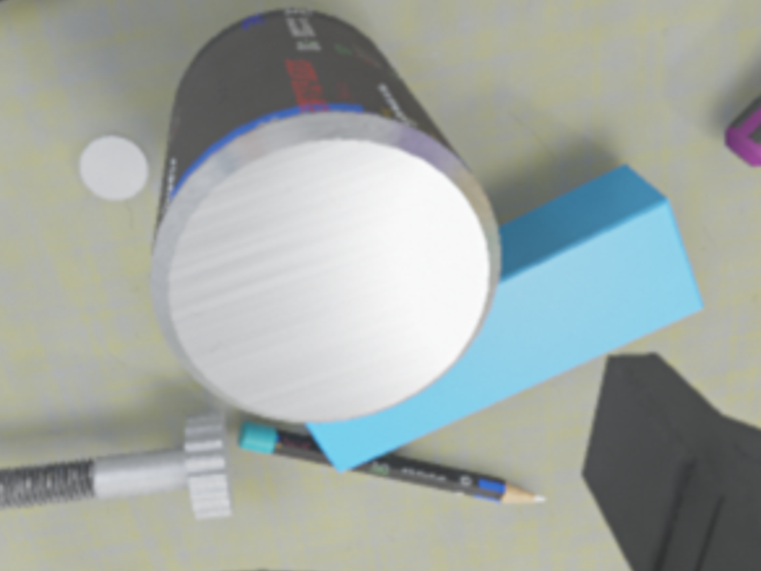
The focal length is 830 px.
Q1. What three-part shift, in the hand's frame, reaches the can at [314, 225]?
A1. 1 centimetre to the right, 1 centimetre up, 6 centimetres forward

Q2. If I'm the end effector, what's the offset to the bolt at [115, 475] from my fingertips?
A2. 5 centimetres to the left, 13 centimetres down, 14 centimetres forward

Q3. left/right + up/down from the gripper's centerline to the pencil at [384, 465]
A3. 5 centimetres to the right, 14 centimetres down

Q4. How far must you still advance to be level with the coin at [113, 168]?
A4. 16 centimetres

